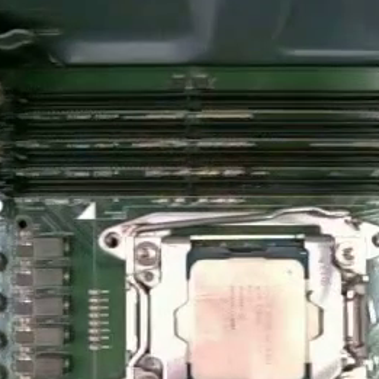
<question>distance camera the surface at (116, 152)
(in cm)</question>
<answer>I'd say 20.5 cm.</answer>
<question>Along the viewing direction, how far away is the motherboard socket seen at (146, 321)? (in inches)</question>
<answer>I'd estimate 7.7 in.</answer>
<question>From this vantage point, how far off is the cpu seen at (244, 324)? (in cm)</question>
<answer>Roughly 19.2 cm.</answer>
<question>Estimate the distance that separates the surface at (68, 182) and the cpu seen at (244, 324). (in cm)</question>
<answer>I get 7.8 cm.</answer>
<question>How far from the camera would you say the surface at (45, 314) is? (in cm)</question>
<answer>Around 19.4 cm.</answer>
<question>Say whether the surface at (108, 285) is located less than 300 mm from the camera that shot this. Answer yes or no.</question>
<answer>Yes</answer>
